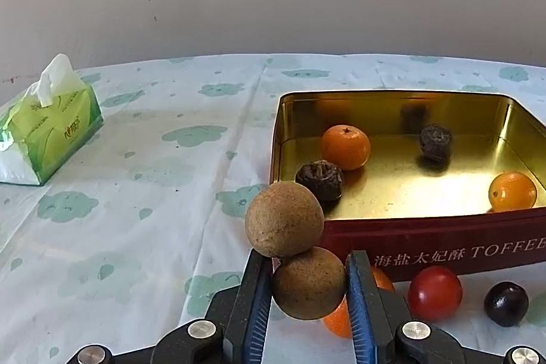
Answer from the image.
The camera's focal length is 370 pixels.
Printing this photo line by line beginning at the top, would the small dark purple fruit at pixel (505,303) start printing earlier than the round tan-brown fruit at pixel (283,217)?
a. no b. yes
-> a. no
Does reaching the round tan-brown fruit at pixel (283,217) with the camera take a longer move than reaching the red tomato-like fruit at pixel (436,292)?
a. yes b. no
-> b. no
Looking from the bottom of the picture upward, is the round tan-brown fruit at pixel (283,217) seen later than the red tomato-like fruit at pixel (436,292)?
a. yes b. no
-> a. yes
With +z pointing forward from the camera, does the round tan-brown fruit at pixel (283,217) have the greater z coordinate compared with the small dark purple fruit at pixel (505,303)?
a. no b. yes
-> a. no
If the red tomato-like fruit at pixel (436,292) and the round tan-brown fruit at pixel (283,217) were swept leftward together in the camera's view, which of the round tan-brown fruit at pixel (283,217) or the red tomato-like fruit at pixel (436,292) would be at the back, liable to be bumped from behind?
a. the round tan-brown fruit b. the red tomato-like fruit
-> b. the red tomato-like fruit
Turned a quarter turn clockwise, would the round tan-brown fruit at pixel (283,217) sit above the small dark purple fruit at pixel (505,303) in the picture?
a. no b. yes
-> b. yes
